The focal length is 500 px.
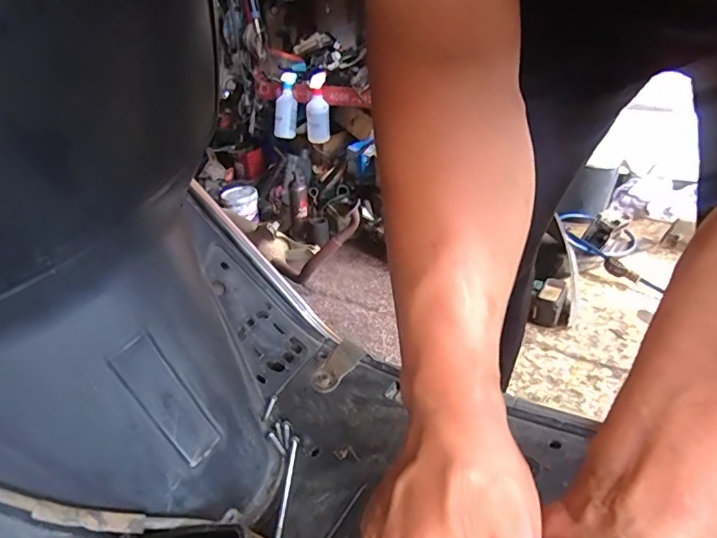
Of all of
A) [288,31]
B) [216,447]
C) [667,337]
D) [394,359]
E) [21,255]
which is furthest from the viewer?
[288,31]

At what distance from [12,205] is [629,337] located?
113.4 centimetres

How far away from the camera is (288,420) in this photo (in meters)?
0.523

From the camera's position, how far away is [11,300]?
11.73 inches

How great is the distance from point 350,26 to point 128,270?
1.686m

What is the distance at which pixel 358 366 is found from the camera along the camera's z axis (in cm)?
56.8

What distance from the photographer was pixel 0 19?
216 mm

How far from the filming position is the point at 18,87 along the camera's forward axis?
0.236 m

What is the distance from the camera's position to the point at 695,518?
0.674 feet

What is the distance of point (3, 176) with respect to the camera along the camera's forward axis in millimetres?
249

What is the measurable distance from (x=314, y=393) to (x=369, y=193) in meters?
1.197

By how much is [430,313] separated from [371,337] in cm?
88.0

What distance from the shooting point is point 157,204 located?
366 mm

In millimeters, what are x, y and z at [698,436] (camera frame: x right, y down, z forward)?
(147, 73, 215)

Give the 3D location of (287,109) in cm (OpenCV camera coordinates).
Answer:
(-23.4, -52.7, 163.0)

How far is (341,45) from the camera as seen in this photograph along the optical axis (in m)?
1.719

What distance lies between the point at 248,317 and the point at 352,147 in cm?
121.1

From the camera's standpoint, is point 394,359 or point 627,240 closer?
point 394,359

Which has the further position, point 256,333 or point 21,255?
point 256,333

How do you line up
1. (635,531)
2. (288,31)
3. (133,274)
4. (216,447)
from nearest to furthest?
(635,531) → (133,274) → (216,447) → (288,31)

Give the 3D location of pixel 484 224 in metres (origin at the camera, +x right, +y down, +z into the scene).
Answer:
(0.069, -0.024, 0.272)

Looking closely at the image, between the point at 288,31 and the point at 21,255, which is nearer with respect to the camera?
the point at 21,255

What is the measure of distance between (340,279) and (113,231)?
3.280 ft
